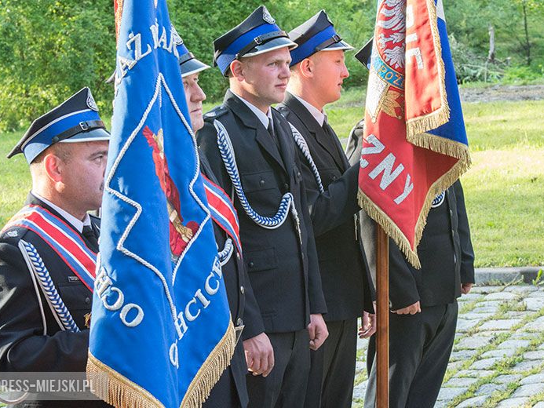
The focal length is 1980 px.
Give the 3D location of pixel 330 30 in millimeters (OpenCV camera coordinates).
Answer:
(306, -899, 10274)

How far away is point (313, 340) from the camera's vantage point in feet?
30.2

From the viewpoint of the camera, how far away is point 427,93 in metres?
9.35

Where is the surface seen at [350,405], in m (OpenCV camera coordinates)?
(0.40, 1.01, 9.97)

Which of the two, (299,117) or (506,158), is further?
(506,158)

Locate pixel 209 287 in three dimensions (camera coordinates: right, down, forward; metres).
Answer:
(-0.21, 0.28, 6.55)

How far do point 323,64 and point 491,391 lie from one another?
2857 mm

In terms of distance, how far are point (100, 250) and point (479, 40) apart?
181 ft

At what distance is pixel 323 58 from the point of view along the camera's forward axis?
10094 millimetres

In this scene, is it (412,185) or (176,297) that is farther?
(412,185)

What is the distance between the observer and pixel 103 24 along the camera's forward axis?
4265cm

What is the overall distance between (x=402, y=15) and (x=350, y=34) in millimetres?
41670

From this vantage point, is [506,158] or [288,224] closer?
[288,224]

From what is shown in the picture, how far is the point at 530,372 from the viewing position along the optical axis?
12.6 metres

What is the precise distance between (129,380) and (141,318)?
0.19 m

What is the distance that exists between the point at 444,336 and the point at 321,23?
72.7 inches

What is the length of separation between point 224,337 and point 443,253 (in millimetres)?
3959

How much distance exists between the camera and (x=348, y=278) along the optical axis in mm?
9774

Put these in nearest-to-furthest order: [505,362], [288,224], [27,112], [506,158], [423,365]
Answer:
[288,224] < [423,365] < [505,362] < [506,158] < [27,112]

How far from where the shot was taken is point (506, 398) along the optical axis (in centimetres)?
1167

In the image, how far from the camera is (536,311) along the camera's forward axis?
15.5 meters

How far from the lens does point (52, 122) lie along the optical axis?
6.81 metres

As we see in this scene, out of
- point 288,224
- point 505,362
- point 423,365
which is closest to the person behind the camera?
point 288,224
